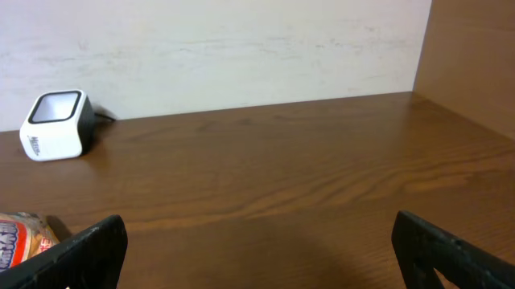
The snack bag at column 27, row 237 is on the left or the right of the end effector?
Left
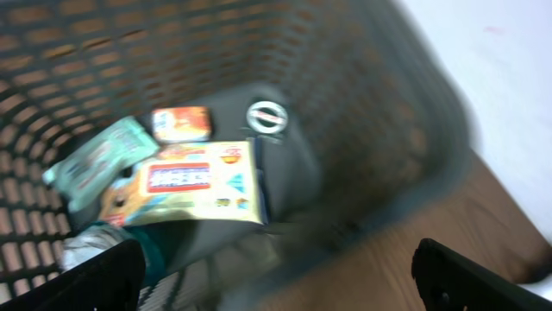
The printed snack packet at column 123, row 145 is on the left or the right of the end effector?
Left
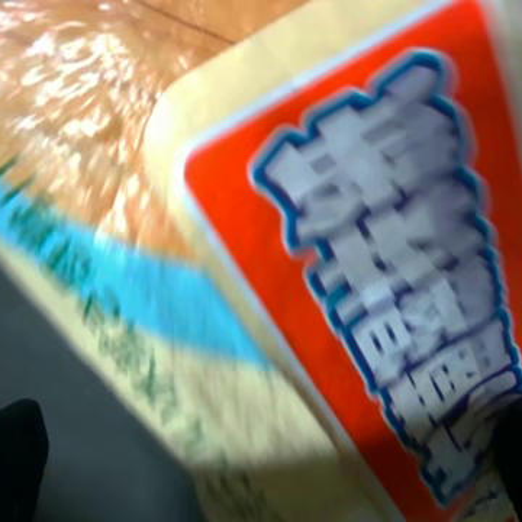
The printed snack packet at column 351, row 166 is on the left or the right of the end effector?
Right
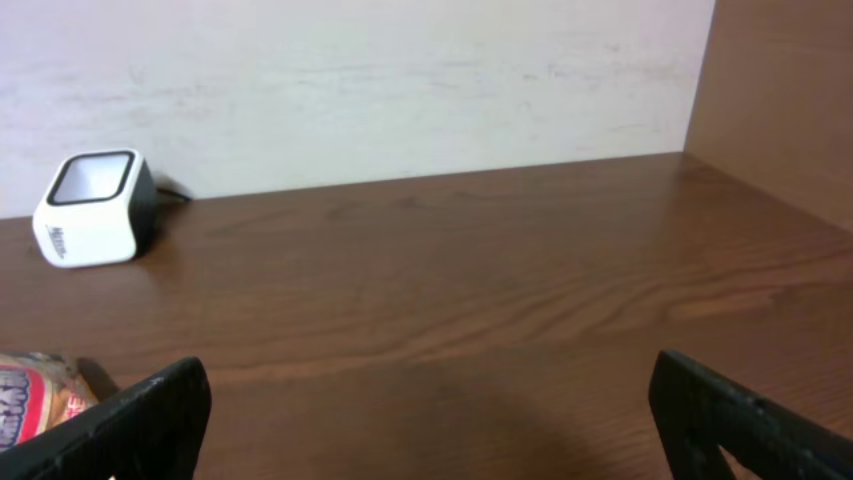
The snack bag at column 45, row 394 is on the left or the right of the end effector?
Left
